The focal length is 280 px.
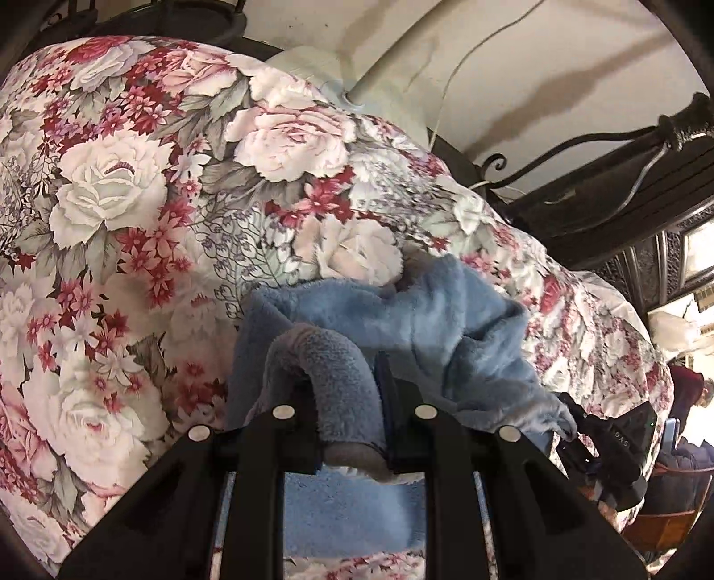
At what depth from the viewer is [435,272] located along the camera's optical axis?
0.615ft

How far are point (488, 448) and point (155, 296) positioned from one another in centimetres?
18.4

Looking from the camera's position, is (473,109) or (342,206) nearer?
(342,206)

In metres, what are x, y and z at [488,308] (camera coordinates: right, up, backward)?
(0.114, -0.008, -0.212)

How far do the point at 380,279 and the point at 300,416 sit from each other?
131mm

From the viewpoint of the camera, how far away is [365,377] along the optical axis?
9.3 cm

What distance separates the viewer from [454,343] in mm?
197

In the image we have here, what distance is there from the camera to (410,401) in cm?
8.7

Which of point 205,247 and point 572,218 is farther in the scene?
point 572,218

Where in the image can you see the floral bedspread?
[111,188]

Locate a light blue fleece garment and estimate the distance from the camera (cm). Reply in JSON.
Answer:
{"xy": [428, 321], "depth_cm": 18.5}

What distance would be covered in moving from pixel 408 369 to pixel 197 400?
149 millimetres

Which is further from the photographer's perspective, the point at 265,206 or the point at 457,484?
the point at 265,206

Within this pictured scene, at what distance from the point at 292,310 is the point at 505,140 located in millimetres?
817

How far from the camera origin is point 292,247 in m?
0.171

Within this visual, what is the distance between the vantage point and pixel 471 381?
208mm

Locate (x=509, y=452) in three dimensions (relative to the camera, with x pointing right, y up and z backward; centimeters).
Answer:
(4.3, -4.2, -5.8)

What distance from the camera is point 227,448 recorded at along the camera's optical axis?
66 millimetres

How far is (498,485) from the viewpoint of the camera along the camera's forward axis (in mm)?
54
